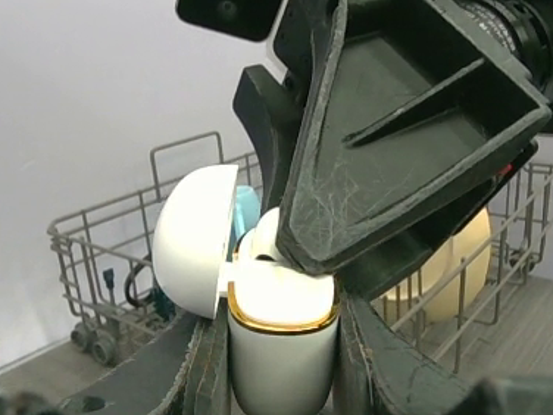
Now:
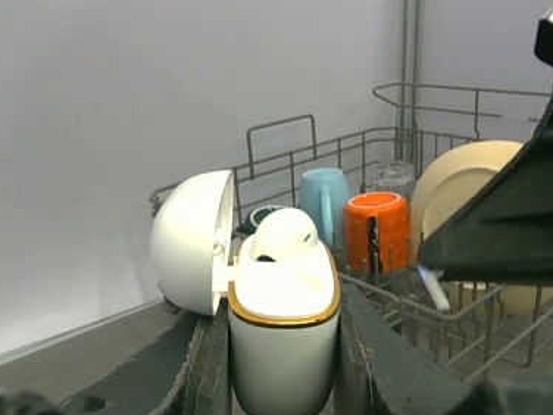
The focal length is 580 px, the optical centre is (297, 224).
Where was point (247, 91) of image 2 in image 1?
[148, 111]
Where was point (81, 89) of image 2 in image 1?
out of view
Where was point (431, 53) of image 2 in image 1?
hidden
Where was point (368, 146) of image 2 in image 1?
hidden
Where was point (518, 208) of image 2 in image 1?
moved
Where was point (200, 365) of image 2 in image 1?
on the gripper
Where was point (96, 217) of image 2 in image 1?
out of view
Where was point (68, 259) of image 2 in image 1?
out of view
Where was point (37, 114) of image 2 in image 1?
out of view
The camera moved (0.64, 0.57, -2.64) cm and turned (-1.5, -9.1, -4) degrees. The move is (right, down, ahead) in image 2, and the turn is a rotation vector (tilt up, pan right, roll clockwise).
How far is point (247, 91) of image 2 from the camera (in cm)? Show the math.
Match in image 1: (148, 111)
Lens distortion: small
With the camera's turn undone = (148, 111) rotated by (1.5, 9.1, 4) degrees = (251, 92)
Parallax in x = 251 - 247 = 4 px, too small to triangulate
Depth by eye ≈ 82.8 cm
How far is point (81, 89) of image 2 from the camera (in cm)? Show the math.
Match in image 1: out of view, so can't triangulate
Depth by eye ≈ 67.7 cm
